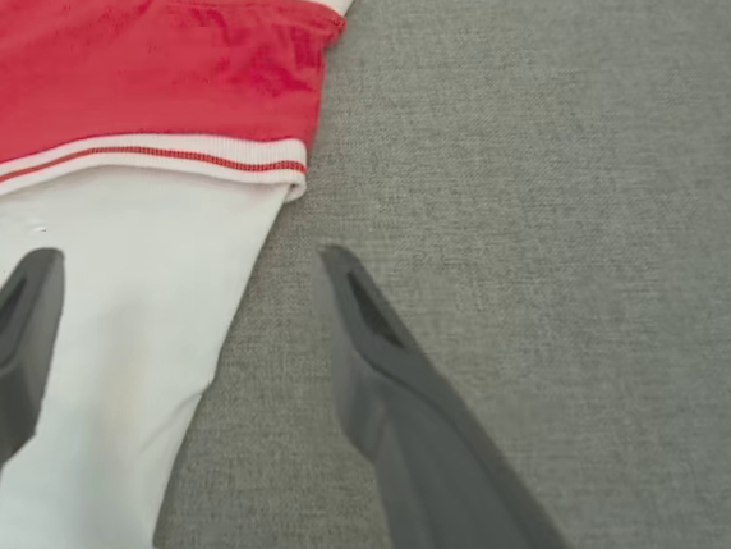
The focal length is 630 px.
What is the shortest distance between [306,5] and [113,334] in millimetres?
114

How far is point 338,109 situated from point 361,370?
0.371 ft

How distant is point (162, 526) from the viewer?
0.438 ft

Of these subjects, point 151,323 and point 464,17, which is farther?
point 464,17

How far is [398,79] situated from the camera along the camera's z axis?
7.60 inches

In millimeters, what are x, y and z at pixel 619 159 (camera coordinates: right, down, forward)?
(67, -32, 189)

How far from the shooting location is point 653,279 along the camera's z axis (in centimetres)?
17.3

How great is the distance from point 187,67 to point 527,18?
0.111m

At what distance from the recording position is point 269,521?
13.7 cm

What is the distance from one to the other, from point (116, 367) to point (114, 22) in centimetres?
11.9

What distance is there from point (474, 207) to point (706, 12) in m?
0.116

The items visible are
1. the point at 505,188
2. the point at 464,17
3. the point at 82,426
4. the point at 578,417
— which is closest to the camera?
the point at 82,426

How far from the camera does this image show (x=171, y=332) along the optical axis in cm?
14.1

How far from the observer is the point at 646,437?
0.156 meters

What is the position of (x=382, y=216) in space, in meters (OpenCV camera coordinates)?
(0.004, -0.015, 0.171)

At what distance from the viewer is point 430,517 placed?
75 millimetres

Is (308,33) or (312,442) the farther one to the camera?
(308,33)

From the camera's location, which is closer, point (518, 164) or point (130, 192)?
point (130, 192)

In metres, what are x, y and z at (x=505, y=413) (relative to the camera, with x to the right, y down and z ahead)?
(0.029, 0.030, 0.153)

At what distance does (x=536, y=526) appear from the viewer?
72 mm

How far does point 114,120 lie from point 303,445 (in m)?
0.098

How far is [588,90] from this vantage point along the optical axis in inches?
7.84

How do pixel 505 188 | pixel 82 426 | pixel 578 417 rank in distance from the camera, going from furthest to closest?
pixel 505 188
pixel 578 417
pixel 82 426
